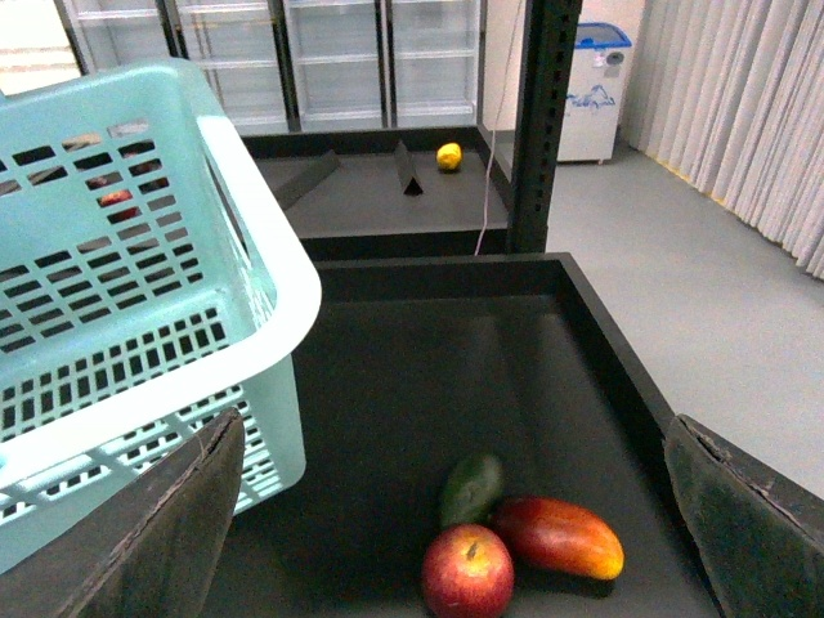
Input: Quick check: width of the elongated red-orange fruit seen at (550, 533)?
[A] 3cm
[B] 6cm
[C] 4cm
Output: B
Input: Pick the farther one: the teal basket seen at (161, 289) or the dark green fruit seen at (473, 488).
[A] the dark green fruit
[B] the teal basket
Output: A
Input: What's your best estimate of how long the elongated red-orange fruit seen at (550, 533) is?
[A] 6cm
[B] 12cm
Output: B
